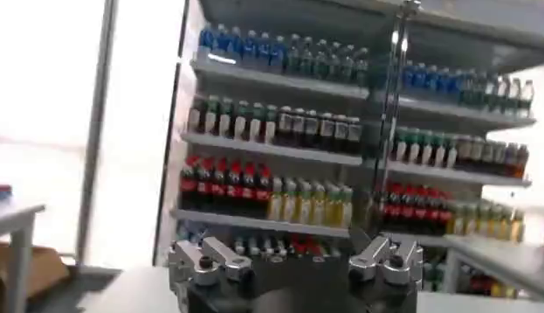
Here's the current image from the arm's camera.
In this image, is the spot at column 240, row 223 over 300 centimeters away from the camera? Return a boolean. false
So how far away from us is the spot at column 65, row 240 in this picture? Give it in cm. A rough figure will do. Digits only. 191
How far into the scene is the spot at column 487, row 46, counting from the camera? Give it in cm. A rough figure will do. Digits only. 172
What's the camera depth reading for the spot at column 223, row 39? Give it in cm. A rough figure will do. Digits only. 145
